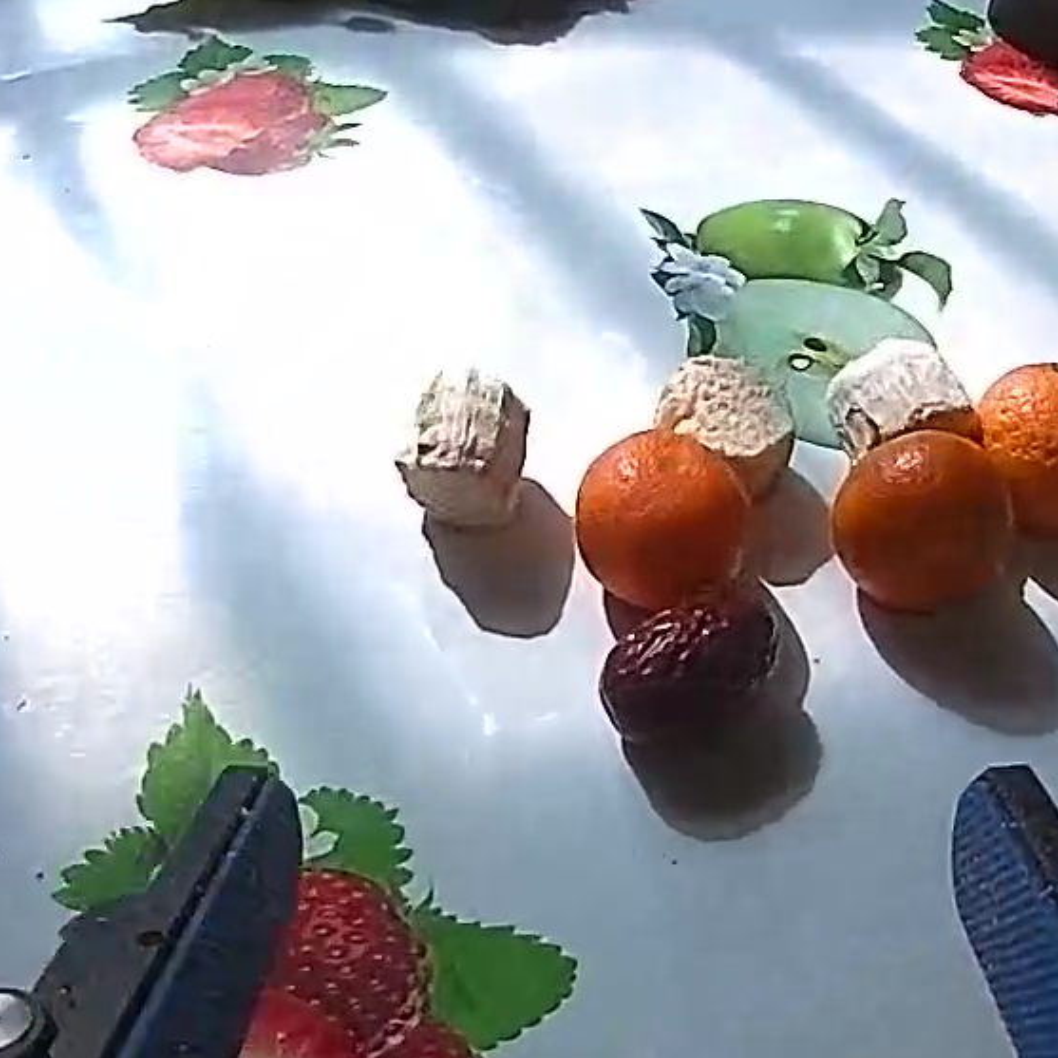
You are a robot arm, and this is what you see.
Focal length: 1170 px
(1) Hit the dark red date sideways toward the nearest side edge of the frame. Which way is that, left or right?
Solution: Right
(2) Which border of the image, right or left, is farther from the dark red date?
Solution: Left
